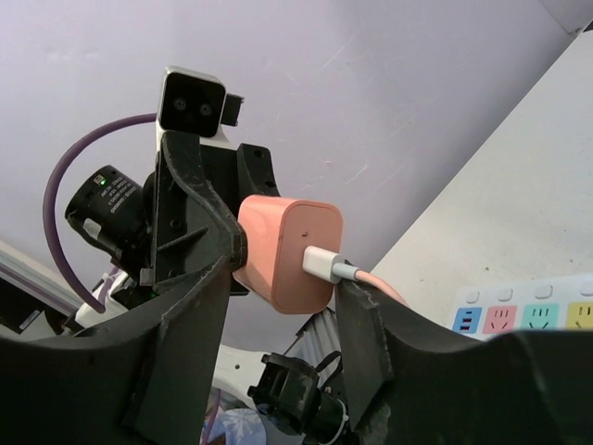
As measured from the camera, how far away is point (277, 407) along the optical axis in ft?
1.49

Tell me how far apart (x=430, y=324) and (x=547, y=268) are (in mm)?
419

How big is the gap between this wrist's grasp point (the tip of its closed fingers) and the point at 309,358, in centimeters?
64.3

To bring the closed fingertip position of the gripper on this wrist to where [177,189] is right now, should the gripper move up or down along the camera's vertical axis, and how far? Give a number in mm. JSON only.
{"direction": "up", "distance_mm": 39}

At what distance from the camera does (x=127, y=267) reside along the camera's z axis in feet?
1.06

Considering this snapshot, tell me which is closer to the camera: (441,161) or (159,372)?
(159,372)

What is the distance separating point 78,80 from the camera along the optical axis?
64.1cm

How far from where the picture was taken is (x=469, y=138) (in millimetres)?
748

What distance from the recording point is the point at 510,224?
1.663 feet

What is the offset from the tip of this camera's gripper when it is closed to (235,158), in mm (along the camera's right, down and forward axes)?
(-37, -65, 108)

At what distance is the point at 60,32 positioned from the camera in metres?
0.62

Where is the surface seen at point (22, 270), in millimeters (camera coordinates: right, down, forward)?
(-529, 81, 692)

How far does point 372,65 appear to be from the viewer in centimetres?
69.7

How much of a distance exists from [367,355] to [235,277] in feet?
0.31

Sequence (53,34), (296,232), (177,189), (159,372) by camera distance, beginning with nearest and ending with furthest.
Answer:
(159,372)
(296,232)
(177,189)
(53,34)

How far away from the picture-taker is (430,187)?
76.5cm

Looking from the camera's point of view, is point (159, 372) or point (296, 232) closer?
point (159, 372)

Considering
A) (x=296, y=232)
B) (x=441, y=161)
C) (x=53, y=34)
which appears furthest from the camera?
(x=441, y=161)

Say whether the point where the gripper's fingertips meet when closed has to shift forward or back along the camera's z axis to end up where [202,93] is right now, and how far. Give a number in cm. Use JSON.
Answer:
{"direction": "forward", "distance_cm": 10.7}

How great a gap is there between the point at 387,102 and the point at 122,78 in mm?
500

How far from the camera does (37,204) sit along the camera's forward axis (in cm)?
68.9

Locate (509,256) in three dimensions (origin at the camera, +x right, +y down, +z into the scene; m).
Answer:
(0.279, 0.037, 0.473)

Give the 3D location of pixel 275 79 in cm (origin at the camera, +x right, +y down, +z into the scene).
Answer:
(-4.0, -28.2, 68.5)

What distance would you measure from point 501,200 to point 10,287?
89.8 centimetres

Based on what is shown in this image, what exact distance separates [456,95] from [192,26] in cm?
52.3

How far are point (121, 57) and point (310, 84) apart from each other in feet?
1.13

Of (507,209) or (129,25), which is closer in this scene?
(507,209)
